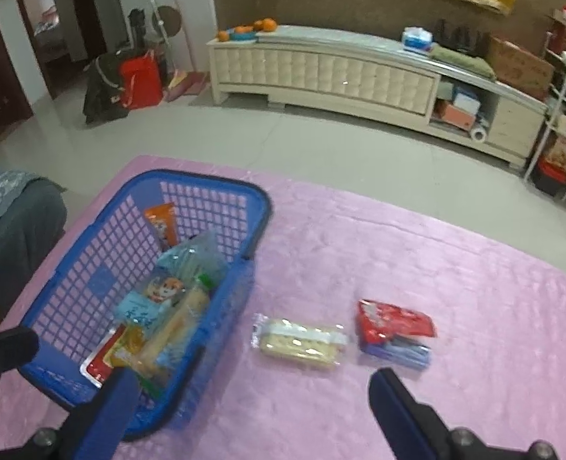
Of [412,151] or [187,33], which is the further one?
[187,33]

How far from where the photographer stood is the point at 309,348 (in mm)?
320

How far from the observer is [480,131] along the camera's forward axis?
1302mm

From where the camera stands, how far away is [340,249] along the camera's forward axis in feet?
1.412

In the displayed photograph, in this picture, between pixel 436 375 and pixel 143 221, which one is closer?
pixel 436 375

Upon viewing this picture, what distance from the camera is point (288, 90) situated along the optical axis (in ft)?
4.972

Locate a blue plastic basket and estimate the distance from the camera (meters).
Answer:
[198,177], 0.334 meters

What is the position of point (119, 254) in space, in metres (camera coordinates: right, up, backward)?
(-0.187, -0.024, -0.336)

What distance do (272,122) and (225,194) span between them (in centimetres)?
127.6

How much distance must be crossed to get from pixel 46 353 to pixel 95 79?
1792 millimetres

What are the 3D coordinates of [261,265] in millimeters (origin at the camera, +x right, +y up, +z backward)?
(-27, -45, -412)

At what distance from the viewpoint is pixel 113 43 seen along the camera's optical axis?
260.5 centimetres

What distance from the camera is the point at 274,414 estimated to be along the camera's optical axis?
0.930 feet

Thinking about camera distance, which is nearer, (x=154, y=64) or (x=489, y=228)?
(x=489, y=228)

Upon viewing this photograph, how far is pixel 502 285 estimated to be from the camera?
15.47 inches

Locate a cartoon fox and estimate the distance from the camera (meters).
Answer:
(161, 293), 0.322 meters

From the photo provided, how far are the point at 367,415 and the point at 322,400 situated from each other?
0.050 m

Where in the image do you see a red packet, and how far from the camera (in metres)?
[393, 322], 0.330 metres

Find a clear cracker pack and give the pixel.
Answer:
(298,340)

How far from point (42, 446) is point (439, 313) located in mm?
411

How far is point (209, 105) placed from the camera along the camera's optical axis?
5.493 feet

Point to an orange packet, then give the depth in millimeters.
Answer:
[161, 225], 358 millimeters
